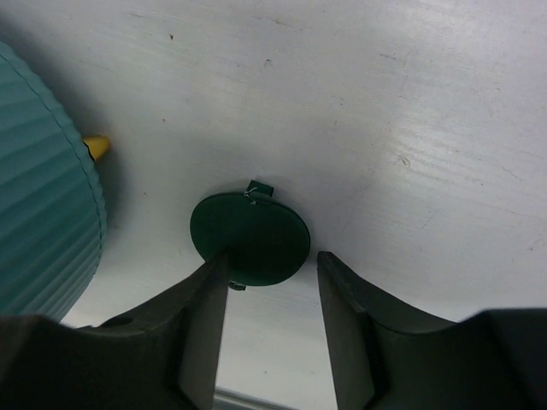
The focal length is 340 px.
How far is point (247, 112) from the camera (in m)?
0.122
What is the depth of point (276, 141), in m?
0.126
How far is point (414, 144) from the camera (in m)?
0.118
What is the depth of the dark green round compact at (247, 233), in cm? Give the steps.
True size ≈ 5.0 cm
Opposite edges: (212, 195), (289, 277)
Size in pixels = √((289 − 212)² + (277 − 195)²) = 112 px
Distance from the camera = focal length × true size / size in pixels = 340 × 5.0 / 112 = 15.2 cm
